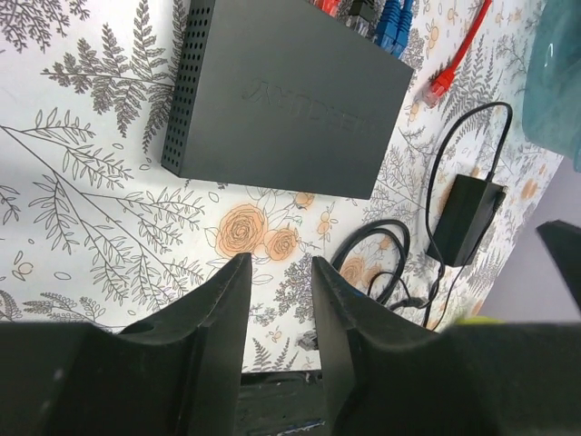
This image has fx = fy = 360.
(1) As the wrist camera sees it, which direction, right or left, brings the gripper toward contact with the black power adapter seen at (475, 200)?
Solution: right
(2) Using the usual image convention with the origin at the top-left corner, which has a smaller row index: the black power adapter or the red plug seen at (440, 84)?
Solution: the red plug
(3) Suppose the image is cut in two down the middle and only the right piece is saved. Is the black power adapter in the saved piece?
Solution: yes
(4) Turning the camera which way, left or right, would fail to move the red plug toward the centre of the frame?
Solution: left
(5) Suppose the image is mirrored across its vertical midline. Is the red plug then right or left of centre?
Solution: left
